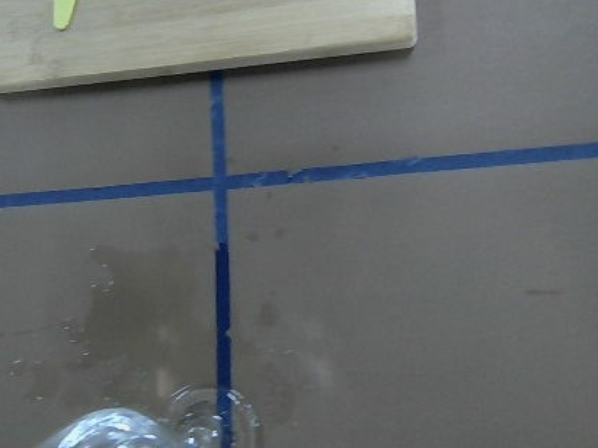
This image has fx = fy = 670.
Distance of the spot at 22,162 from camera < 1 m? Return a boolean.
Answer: True
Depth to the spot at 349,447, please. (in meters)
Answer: 0.439 m
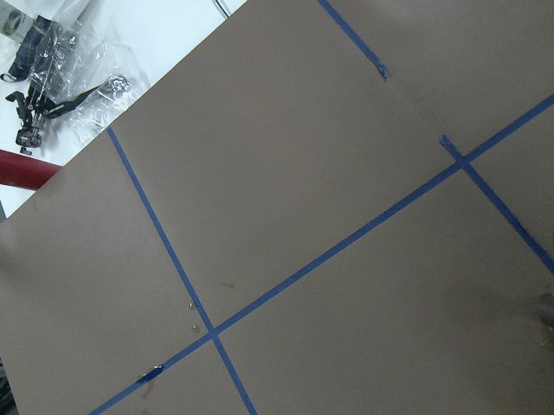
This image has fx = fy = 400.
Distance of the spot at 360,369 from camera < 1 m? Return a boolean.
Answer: True
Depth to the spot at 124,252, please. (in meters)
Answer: 0.646 m
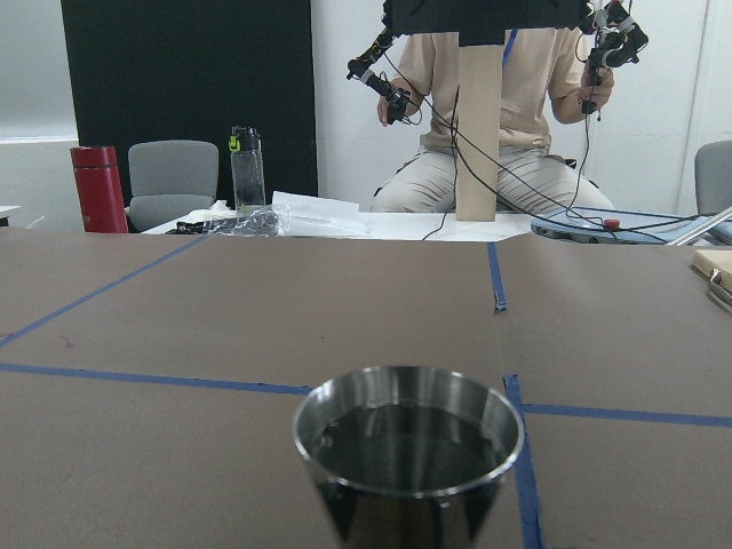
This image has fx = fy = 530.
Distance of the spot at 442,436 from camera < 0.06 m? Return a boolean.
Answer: False
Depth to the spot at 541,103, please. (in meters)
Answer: 1.643 m
